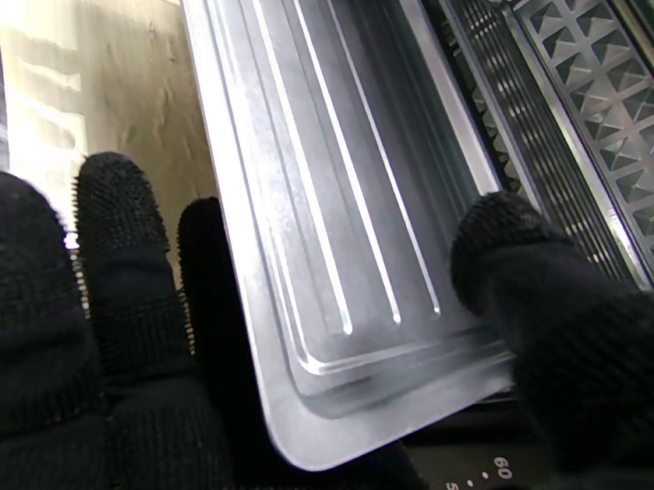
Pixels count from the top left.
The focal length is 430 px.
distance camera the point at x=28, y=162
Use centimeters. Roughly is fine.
About 14 cm.
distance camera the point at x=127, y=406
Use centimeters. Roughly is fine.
About 7 cm.
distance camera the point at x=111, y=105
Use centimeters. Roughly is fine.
About 17 cm.
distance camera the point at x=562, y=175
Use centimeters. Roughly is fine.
About 25 cm.
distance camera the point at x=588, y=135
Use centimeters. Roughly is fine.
About 26 cm.
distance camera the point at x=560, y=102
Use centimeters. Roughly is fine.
About 27 cm.
